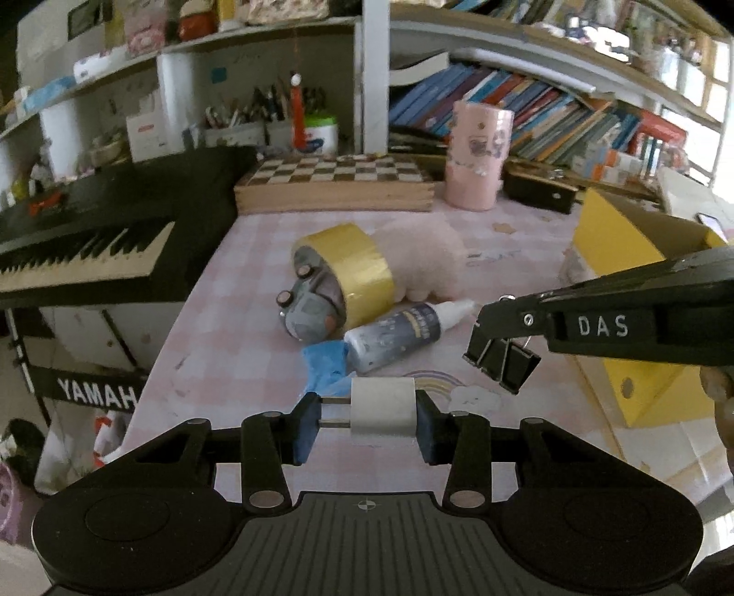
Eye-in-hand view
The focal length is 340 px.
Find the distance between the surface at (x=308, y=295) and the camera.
Close to 25.9 cm.
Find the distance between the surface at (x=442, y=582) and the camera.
Somewhere near 3.9 cm.
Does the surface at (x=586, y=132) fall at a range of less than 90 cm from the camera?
yes
